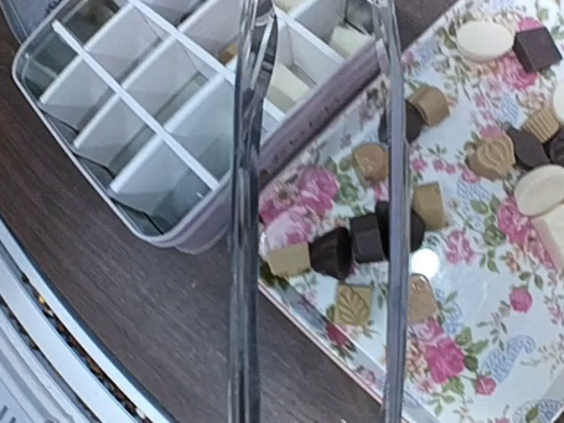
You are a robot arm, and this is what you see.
The chocolate near <546, 187> lies at a distance from point <350, 271> of about 4.8 in.
In camera coordinates, the chocolate near <546, 187> has a depth of 8.1 in.
The range from the camera to point <305, 264> is 8.5 in.
From the viewpoint of this photo, point <310, 230> is 9.4 in away.
The range from the camera to point <210, 101> is 8.6 in.
Looking at point <436, 8> and point <373, 313>, the camera sits closer to point <373, 313>.
The 3D distance between point <436, 8> and point <305, 264> comes to 7.9 in.
The distance from point <210, 101> to point <310, 230> is 3.6 in.
